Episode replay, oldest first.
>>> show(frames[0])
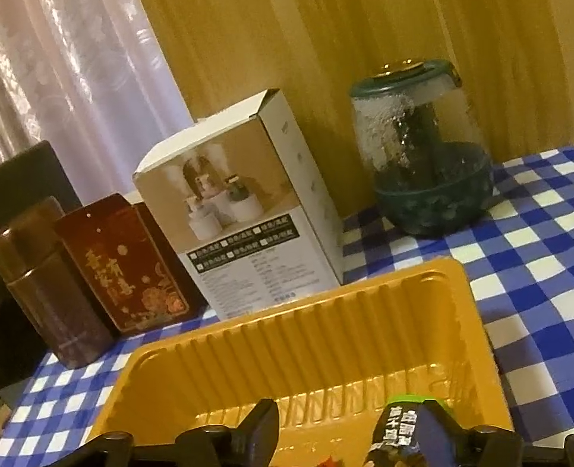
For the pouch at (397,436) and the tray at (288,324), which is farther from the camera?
the tray
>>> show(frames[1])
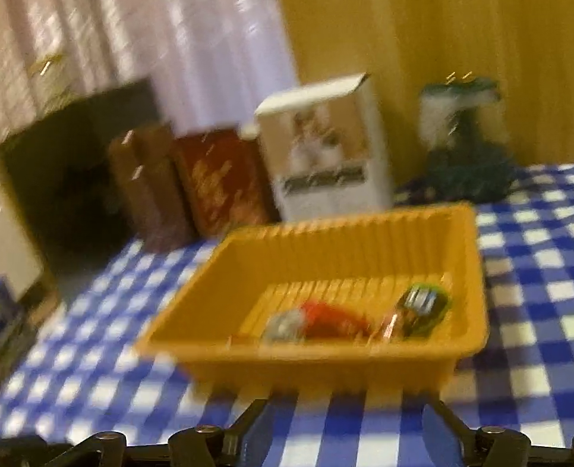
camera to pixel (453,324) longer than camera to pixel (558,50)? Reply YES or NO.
NO
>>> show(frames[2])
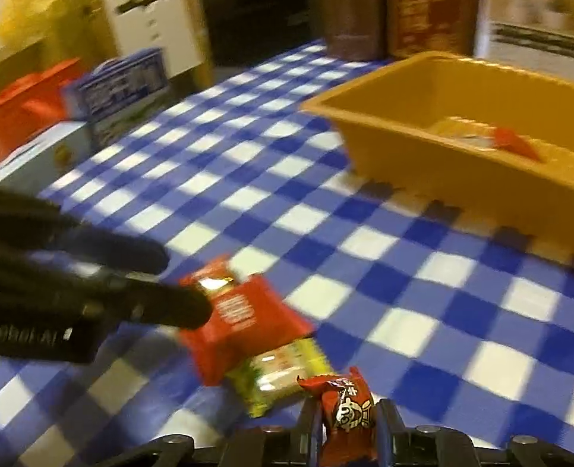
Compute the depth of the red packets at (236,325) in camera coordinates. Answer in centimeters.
about 21.3cm
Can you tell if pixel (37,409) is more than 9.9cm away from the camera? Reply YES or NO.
YES
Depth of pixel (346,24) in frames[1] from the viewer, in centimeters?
about 59.7cm
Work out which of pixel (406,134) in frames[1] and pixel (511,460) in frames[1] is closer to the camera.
pixel (511,460) in frames[1]
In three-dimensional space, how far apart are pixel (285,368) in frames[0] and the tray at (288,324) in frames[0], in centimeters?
about 3.7cm
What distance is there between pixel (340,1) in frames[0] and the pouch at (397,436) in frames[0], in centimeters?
about 43.2cm
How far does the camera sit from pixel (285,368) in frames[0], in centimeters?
about 31.7cm
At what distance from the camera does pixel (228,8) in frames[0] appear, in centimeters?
about 45.0cm
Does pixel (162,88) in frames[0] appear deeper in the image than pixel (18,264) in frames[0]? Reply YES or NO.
YES
